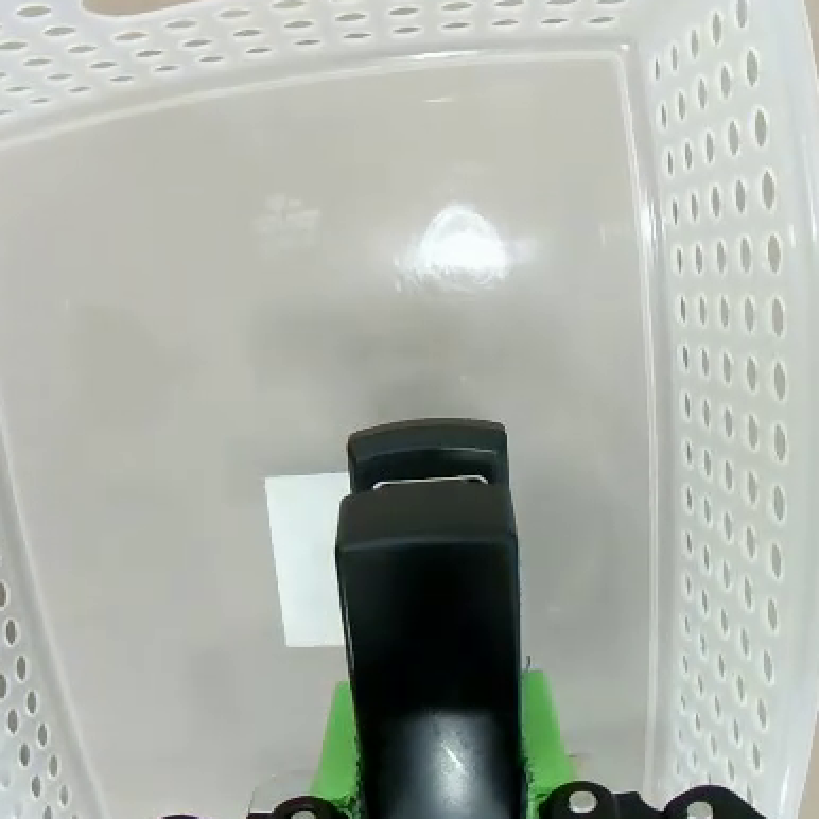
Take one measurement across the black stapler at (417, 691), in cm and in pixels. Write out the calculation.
Real span: about 2.8 cm
Edges: (353, 698), (522, 682)
Span in the image = sqrt((522 - 353)^2 + (698 - 682)^2) = 170 px
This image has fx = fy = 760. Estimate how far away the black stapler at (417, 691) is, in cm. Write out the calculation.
Depth = focal length * real span / span in the image = 760 * 2.8 / 170 = 12.5 cm
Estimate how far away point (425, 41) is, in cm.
17.0
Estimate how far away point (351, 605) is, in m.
0.119
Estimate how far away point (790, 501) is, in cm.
13.7
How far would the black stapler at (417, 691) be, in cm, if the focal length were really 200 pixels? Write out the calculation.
Depth = focal length * real span / span in the image = 200 * 2.8 / 170 = 3.3 cm
